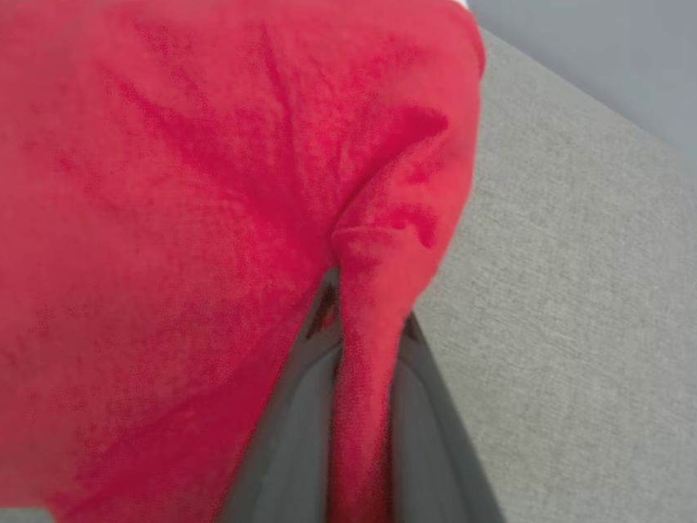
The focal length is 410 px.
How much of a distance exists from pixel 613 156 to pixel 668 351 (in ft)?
0.358

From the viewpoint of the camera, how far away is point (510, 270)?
0.180 m

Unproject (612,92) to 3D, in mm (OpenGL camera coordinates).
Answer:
(332, 213, -486)

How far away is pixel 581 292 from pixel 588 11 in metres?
0.388

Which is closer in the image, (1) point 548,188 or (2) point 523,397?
(2) point 523,397

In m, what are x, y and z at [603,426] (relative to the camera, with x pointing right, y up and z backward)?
(0.120, -0.078, -0.183)

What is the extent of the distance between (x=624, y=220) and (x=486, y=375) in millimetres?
122

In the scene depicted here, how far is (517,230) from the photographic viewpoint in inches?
7.28

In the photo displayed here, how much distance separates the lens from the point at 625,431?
18.6cm

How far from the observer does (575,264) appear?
0.630 feet

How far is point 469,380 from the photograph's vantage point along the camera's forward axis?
0.165 meters

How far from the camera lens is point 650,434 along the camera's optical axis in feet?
0.626

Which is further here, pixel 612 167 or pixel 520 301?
pixel 612 167

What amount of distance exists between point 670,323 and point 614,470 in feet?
0.275

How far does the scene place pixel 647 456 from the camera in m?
0.189

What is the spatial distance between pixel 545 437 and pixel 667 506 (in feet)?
0.286

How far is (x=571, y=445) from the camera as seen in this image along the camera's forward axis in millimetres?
176

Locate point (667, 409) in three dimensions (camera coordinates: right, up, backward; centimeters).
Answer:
(16.3, -7.6, -19.6)

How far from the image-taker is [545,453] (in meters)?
0.172

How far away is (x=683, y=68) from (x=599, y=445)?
1.520ft
